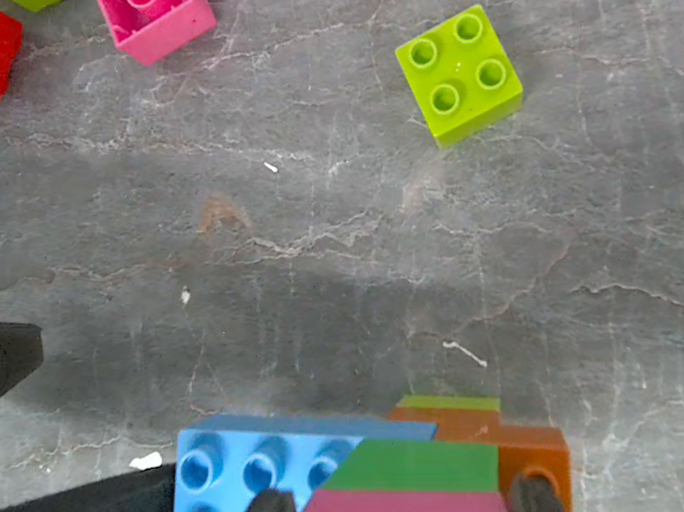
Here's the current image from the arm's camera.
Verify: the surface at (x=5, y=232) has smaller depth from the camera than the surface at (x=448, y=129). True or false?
false

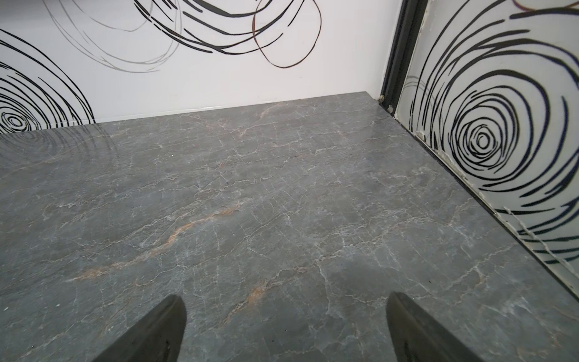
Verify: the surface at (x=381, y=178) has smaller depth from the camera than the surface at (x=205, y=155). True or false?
true

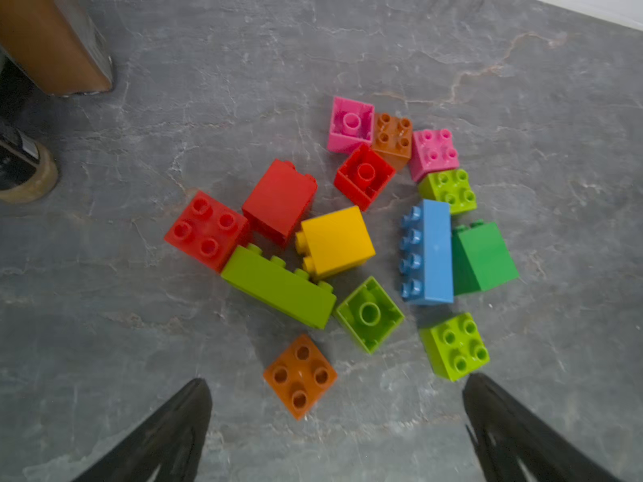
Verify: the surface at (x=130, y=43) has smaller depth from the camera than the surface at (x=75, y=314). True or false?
false

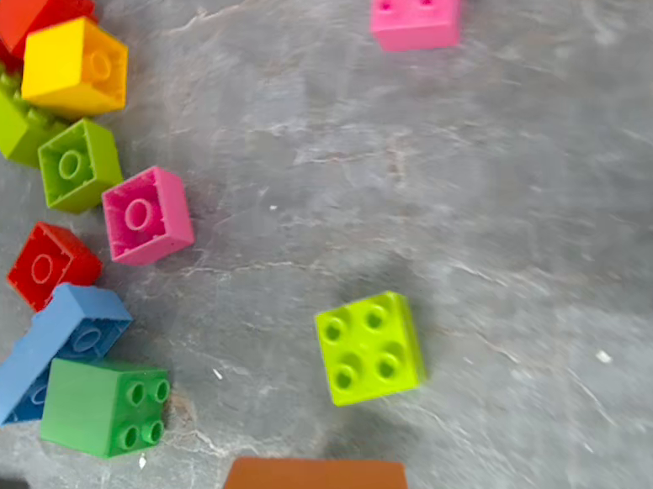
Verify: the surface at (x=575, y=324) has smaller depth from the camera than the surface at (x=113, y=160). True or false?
true

